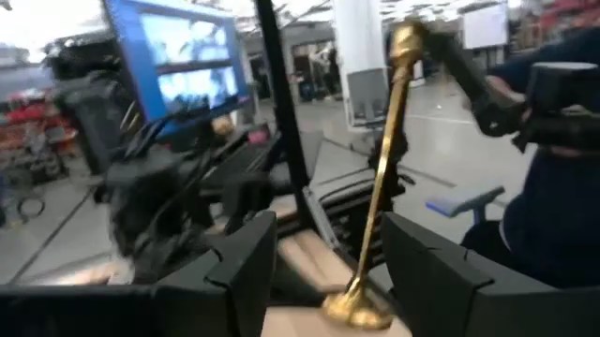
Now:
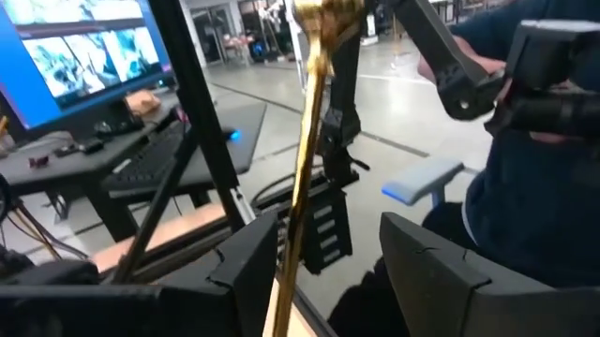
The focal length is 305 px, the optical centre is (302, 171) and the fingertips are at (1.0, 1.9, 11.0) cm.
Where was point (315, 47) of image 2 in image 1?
[403, 67]
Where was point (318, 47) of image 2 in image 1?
[405, 67]
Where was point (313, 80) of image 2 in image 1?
[400, 86]
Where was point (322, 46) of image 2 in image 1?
[407, 67]
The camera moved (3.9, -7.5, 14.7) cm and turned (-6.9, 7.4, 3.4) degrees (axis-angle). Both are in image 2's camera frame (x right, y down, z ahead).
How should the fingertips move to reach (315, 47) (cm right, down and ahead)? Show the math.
In image 1: (403, 67)
Lens distortion: small
Without the rotation = (403, 67) rotated by (6.9, -7.4, -3.4) degrees = (357, 23)
Parallax in x = 357 - 315 = 42 px
Pixels from centre = 357 - 302 = 55 px
Depth = (focal length * move right - pixels from centre * move ahead) / parallax = (305 * 3.9 - 55 * 14.7) / 42 = (1189.5 - 808.5) / 42 = 381 / 42 = 9.1 cm
Right of the camera = (x - centre x) * depth / focal length = (315 - 302) * 9.1 / 305 = 0.4 cm
Down from the camera = (y - centre y) * depth / focal length = (47 - 171) * 9.1 / 305 = -3.7 cm
From the fingertips = (right, down, depth) - fingertips = (0.4, -3.7, 9.1) - (1.0, 1.9, 11.0) = (-0.6, -5.6, -1.9) cm
Between the fingers? no
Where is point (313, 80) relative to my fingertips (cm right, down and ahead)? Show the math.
In image 1: (400, 86)
Lens distortion: small
Without the rotation = (400, 86) rotated by (6.9, -7.4, -3.4) degrees = (355, 44)
Parallax in x = 355 - 313 = 42 px
Pixels from centre = 355 - 302 = 53 px
Depth = (focal length * move right - pixels from centre * move ahead) / parallax = (305 * 3.9 - 53 * 14.7) / 42 = (1189.5 - 779.1) / 42 = 410.4 / 42 = 9.8 cm
Right of the camera = (x - centre x) * depth / focal length = (313 - 302) * 9.8 / 305 = 0.4 cm
Down from the camera = (y - centre y) * depth / focal length = (80 - 171) * 9.8 / 305 = -2.9 cm
From the fingertips = (right, down, depth) - fingertips = (0.4, -2.9, 9.8) - (1.0, 1.9, 11.0) = (-0.6, -4.8, -1.2) cm
Between the fingers? no
